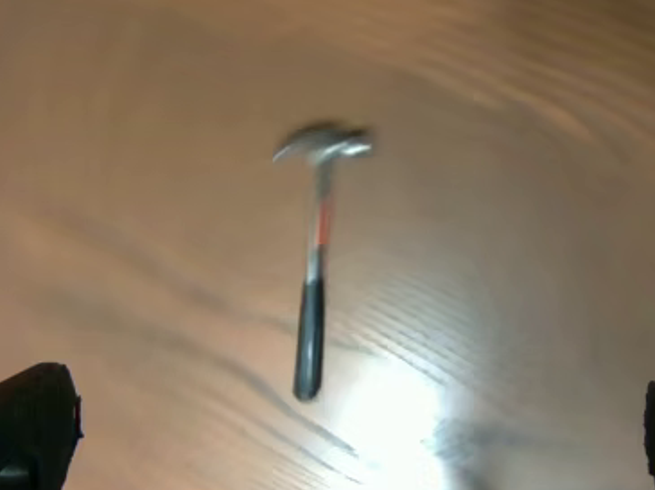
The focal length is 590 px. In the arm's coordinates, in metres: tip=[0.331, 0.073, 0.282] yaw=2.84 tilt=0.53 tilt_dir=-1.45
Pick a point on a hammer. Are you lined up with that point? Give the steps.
Hammer: pixel (325, 140)
Spot straight below the gripper: (466, 258)
Offset right in the image: about -0.096 m
Offset up in the image: about 0.078 m
Image right, in the arm's axes = (cos(yaw), sin(yaw)) = (cos(2.84), sin(2.84)) = (-0.955, 0.297)
Image up, in the arm's axes = (-sin(yaw), cos(yaw)) = (-0.297, -0.955)
Move = offset right * image right + offset up * image up = -0.096 * (-0.955, 0.297) + 0.078 * (-0.297, -0.955) = (0.069, -0.103) m
Target = tip + move = (0.331, 0.073) + (0.069, -0.103) = (0.400, -0.030) m
Distance to move = sqrt(0.069^2 + (-0.103)^2) = 0.124 m
Lined up (within 0.02 m)? 0.124 >= 0.02, so no
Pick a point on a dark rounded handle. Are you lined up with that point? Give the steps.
Dark rounded handle: pixel (309, 356)
Spot straight below the gripper: (466, 258)
Offset right in the image: about -0.107 m
Offset up in the image: about -0.071 m
Image right, in the arm's axes = (cos(yaw), sin(yaw)) = (cos(2.84), sin(2.84)) = (-0.955, 0.297)
Image up, in the arm's axes = (-sin(yaw), cos(yaw)) = (-0.297, -0.955)
Move = offset right * image right + offset up * image up = -0.107 * (-0.955, 0.297) + (-0.071) * (-0.297, -0.955) = (0.123, 0.036) m
Target = tip + move = (0.331, 0.073) + (0.123, 0.036) = (0.454, 0.109) m
Distance to move = sqrt(0.123^2 + 0.036^2) = 0.128 m
Lined up (within 0.02 m)? 0.128 >= 0.02, so no
